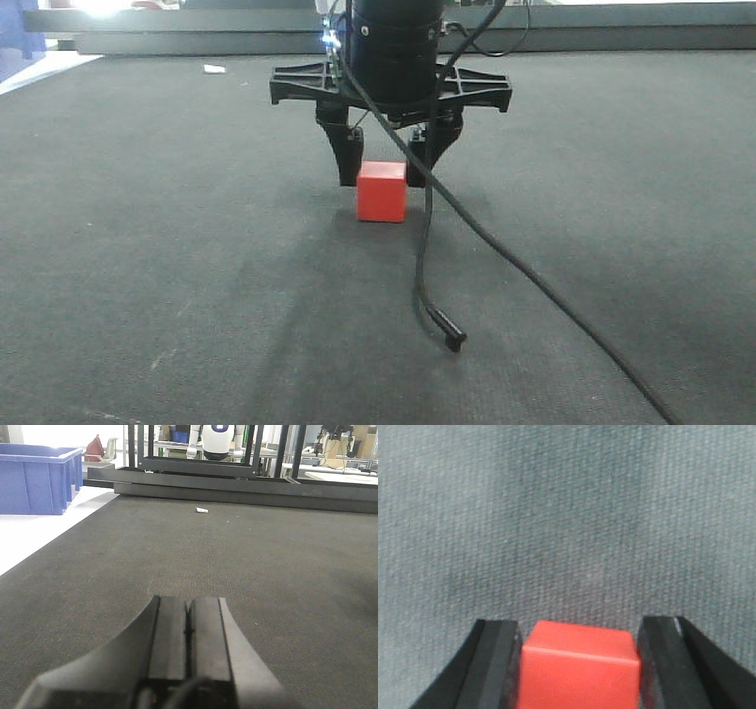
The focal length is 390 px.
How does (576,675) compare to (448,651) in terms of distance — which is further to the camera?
(448,651)

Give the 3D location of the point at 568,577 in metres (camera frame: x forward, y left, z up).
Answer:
(0.142, 0.000, -0.004)

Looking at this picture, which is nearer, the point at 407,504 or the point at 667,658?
the point at 667,658

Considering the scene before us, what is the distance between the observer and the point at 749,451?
0.134 m

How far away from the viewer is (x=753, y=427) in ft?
0.436

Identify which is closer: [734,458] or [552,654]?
[552,654]

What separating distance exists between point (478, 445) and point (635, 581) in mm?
76

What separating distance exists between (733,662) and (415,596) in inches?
4.32

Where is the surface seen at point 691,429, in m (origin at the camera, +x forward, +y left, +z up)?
(0.135, -0.044, 0.049)

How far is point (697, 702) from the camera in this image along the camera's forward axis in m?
0.080

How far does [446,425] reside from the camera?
0.140m

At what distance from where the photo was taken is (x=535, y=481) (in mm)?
139

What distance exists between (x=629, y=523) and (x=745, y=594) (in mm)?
48

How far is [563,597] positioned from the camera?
5.60 inches

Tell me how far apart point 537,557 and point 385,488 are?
0.062m

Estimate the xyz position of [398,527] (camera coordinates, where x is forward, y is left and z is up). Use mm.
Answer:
(144, 62, 15)

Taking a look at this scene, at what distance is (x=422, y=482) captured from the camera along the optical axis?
14.2cm

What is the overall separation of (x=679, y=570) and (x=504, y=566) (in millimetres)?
64

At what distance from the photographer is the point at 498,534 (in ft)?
0.465

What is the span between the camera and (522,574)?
0.143 m
